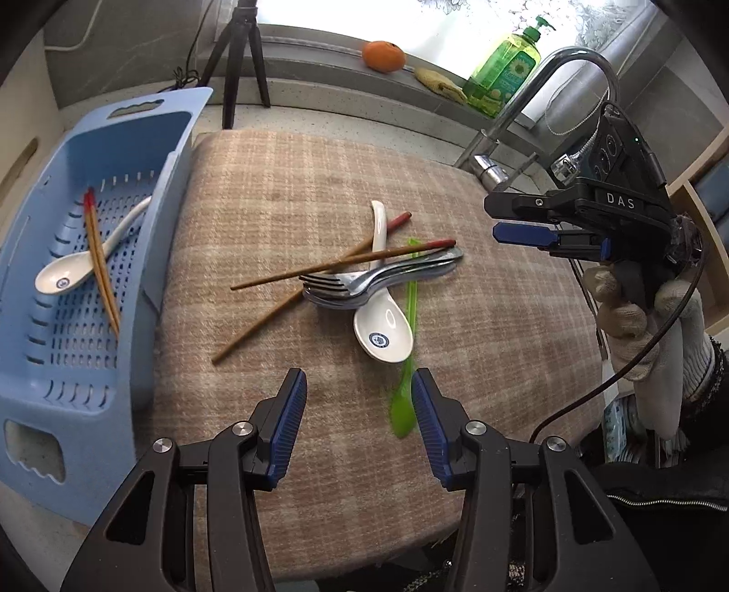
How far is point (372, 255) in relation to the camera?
209 millimetres

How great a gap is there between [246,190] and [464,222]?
0.235 meters

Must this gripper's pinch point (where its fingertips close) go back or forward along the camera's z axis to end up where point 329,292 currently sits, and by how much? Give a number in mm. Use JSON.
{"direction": "forward", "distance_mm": 51}

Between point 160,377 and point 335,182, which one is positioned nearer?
point 160,377

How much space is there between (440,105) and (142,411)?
59.0 centimetres

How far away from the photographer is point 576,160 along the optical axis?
336 mm

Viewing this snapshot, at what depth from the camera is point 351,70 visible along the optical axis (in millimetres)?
330

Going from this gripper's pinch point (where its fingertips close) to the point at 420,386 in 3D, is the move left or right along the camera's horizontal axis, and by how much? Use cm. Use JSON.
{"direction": "right", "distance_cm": 2.4}

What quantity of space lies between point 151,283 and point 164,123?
173mm

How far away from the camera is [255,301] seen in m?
0.185

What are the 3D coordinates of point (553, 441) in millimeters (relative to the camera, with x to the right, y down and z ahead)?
(59, 42, 62)

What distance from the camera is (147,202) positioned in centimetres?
18.5

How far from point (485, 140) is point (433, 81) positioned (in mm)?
173

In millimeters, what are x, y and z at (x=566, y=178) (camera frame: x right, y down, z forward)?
(375, -225, 368)

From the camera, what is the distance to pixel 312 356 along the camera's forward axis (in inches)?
7.24

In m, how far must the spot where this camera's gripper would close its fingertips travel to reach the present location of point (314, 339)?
0.067

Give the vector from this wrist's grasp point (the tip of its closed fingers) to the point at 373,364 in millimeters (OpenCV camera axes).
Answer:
(10, 10, 66)

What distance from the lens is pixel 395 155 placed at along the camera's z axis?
31.0 cm

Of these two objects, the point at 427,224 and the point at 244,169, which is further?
the point at 427,224

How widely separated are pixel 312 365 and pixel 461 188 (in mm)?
294

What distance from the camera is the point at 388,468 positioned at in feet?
0.555

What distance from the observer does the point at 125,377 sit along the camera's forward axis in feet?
0.305

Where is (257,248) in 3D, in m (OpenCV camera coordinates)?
(-0.078, -0.042, 0.202)

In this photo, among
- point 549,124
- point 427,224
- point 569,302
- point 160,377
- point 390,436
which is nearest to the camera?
point 160,377

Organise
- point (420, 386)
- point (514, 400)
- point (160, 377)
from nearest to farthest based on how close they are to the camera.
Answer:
1. point (420, 386)
2. point (160, 377)
3. point (514, 400)

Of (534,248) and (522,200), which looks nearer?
(522,200)

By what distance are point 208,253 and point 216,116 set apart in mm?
283
